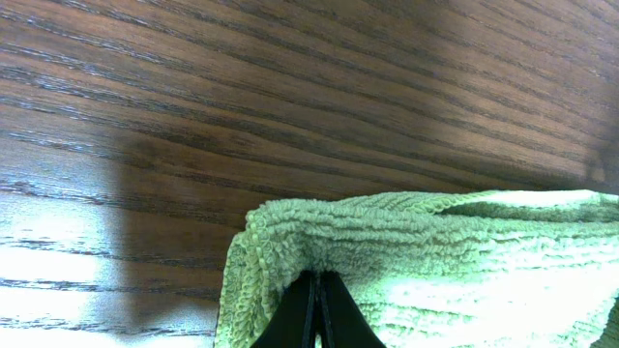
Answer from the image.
**Question:** Give me the depth of the spot at <468, 192>.
**Answer:** about 11cm

**Question:** Estimate depth: the spot at <357, 257>.
**Answer:** about 9cm

**Question:** Depth ordering question: the spot at <470, 79> in front of the spot at <47, 221> relative to the camera?
**Answer:** no

**Question:** Distance of the spot at <122, 52> from the lens?
**Answer:** about 7cm

**Question:** Compute the depth of the spot at <341, 92> in camera coordinates.
**Answer:** about 9cm

**Question:** Please compute the straight-line distance between the spot at <470, 79> and the spot at <122, 52>.
**Answer:** about 10cm

**Question:** Under 30cm from the camera, the spot at <528, 292>?
**Answer:** yes

